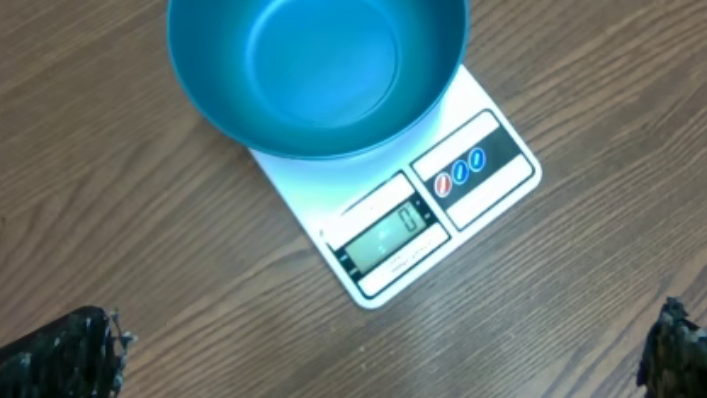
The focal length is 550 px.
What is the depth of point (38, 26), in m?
0.414
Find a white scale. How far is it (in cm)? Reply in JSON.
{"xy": [390, 204], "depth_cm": 36.0}
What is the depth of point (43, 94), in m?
0.399
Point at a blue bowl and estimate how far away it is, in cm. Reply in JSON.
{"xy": [318, 0], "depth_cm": 37.4}
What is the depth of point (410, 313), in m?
0.362
